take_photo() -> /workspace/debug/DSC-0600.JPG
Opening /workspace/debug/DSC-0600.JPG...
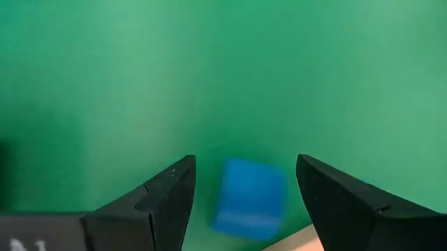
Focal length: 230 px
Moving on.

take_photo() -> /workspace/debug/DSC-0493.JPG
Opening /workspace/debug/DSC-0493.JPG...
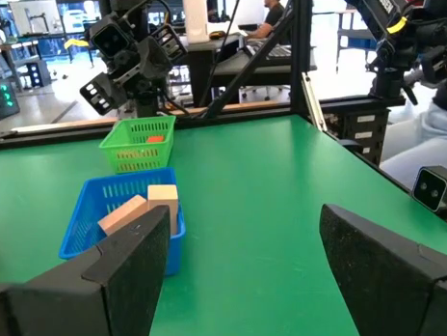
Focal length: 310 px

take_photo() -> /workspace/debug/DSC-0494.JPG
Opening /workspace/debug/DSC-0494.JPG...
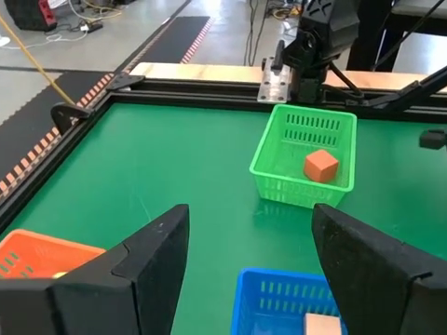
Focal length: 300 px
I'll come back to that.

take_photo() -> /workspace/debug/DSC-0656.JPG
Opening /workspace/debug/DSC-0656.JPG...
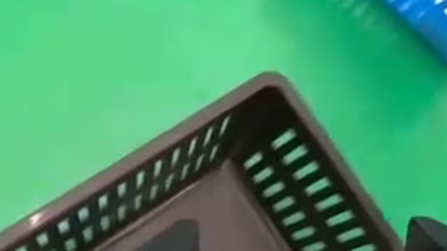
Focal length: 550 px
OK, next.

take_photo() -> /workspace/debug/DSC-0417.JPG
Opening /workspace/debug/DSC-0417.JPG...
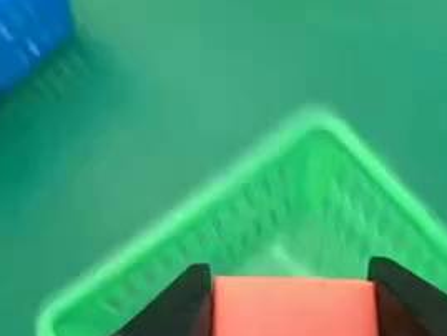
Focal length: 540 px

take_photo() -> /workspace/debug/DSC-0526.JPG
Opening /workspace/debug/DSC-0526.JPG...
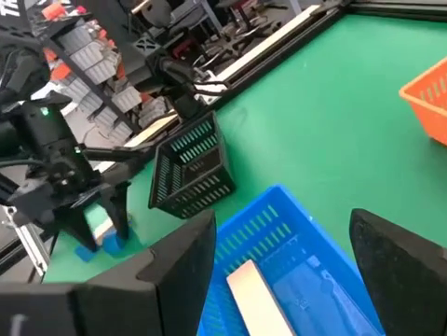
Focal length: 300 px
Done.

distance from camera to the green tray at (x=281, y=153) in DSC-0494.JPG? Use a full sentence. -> The green tray at (x=281, y=153) in DSC-0494.JPG appears at a camera distance of 44.1cm.
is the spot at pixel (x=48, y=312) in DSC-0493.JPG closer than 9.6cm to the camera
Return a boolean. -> True
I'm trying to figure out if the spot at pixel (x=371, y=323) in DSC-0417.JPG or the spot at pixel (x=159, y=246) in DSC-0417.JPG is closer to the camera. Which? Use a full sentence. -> The nearer to the camera, of the spot at pixel (x=371, y=323) in DSC-0417.JPG and the spot at pixel (x=159, y=246) in DSC-0417.JPG, is the spot at pixel (x=371, y=323) in DSC-0417.JPG.
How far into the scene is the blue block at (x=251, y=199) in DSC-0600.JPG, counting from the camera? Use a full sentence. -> The camera depth at the blue block at (x=251, y=199) in DSC-0600.JPG is 11.9cm.
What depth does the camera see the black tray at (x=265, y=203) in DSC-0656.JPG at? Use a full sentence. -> The estimated depth of the black tray at (x=265, y=203) in DSC-0656.JPG from the camera is 22.6cm.
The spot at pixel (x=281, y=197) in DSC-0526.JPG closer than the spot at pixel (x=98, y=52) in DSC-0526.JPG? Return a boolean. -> True
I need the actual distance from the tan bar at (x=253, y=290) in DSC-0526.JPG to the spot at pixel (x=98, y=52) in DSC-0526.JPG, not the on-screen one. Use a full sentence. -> The Euclidean distance from the tan bar at (x=253, y=290) in DSC-0526.JPG to the spot at pixel (x=98, y=52) in DSC-0526.JPG measures 236.2cm.
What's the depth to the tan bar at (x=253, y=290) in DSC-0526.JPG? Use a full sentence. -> The tan bar at (x=253, y=290) in DSC-0526.JPG is at a depth of 24.4cm.
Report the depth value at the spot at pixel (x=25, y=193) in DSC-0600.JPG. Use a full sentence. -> The distance from the camera to the spot at pixel (x=25, y=193) in DSC-0600.JPG is 11.6cm.
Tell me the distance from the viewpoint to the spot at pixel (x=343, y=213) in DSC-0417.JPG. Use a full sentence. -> Relative to the camera, the spot at pixel (x=343, y=213) in DSC-0417.JPG sits at a depth of 18.4cm.
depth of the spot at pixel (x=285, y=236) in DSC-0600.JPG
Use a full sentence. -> The camera depth at the spot at pixel (x=285, y=236) in DSC-0600.JPG is 13.2cm.
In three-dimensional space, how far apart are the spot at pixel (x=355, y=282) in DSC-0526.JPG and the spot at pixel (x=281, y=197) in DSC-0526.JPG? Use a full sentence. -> The vector from the spot at pixel (x=355, y=282) in DSC-0526.JPG to the spot at pixel (x=281, y=197) in DSC-0526.JPG has a length of 9.3cm.
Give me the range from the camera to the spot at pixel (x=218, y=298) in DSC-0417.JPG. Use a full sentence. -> As far as I can tell, the spot at pixel (x=218, y=298) in DSC-0417.JPG is 9.3cm from the camera.
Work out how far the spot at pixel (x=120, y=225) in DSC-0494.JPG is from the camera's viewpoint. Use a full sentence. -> The camera sees the spot at pixel (x=120, y=225) in DSC-0494.JPG at a depth of 36.7cm.
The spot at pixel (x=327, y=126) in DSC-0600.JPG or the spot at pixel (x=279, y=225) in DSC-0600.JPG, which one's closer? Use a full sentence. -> Of the spot at pixel (x=327, y=126) in DSC-0600.JPG and the spot at pixel (x=279, y=225) in DSC-0600.JPG, the one nearer the lens is the spot at pixel (x=279, y=225) in DSC-0600.JPG.
